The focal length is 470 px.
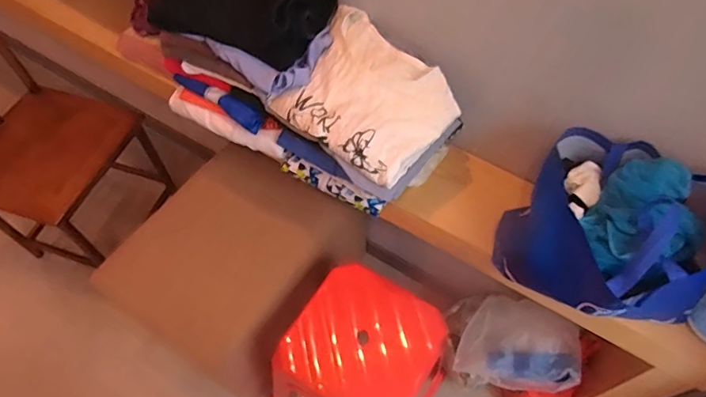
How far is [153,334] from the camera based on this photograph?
3.764 feet

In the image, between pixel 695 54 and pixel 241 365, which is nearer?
pixel 695 54

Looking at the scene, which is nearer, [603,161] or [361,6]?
[603,161]

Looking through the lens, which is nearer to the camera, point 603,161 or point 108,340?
point 603,161

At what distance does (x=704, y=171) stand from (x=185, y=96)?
2.855 feet

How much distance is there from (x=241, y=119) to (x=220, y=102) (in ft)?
0.167

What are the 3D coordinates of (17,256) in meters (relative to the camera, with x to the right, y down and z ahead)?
(-0.935, 0.165, 1.355)

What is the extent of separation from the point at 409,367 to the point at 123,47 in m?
0.857

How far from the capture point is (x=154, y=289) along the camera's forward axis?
113.0 cm

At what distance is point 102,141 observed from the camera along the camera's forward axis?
3.784 feet

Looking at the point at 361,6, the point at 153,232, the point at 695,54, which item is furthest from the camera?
the point at 153,232

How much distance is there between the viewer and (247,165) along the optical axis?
1132 mm

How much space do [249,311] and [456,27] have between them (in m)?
0.806

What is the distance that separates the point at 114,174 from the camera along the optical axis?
139.7cm

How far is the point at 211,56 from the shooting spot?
2.694ft

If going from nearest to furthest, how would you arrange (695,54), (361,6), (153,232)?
(695,54) < (361,6) < (153,232)

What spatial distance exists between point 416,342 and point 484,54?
0.563 metres

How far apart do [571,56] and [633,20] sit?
0.096 metres

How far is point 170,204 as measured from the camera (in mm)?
1087

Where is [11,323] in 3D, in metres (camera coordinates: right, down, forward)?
(-0.833, 0.309, 1.180)

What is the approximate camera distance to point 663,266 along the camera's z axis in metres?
0.564

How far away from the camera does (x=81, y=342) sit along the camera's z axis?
1.164 meters

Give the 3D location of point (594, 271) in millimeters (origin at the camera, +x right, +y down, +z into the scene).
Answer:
(329, 100, 622)
